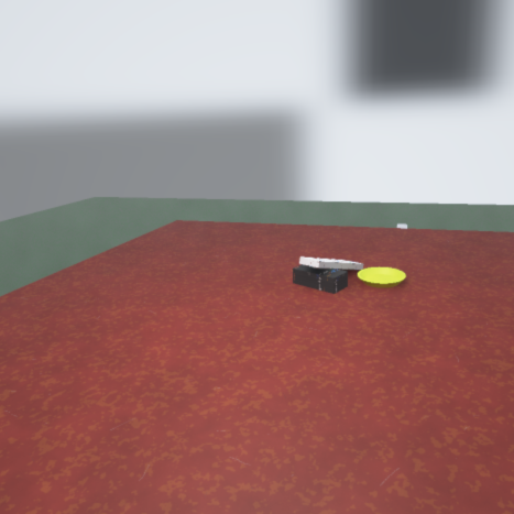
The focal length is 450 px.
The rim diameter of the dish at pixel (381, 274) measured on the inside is 0.08 m.
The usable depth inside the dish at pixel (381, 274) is 0.01 m.
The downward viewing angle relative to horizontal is 17°.
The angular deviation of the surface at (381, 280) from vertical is 85°.
